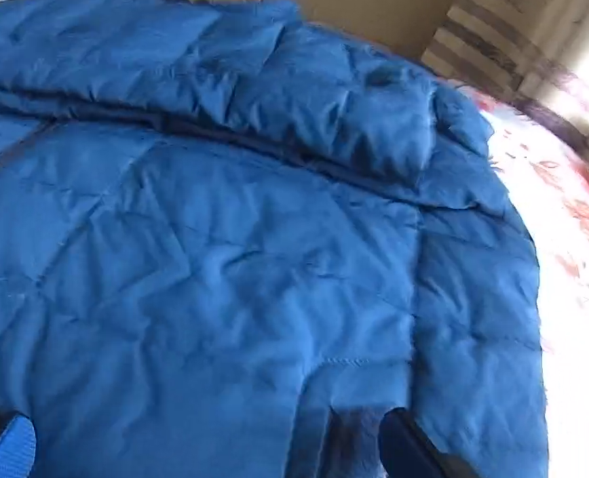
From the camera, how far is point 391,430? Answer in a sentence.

In camera coordinates, point 391,430 has a depth of 101 mm.

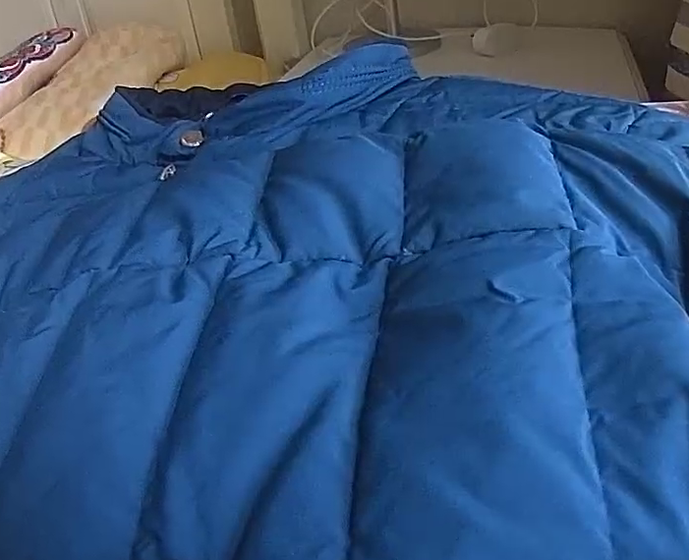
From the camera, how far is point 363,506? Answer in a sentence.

In camera coordinates, point 363,506 has a depth of 104 mm.

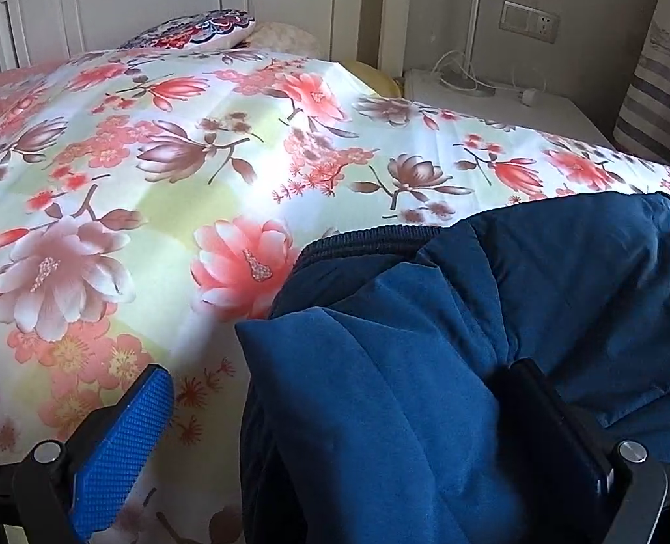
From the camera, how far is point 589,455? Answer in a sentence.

In camera coordinates, point 589,455 has a depth of 66 mm.

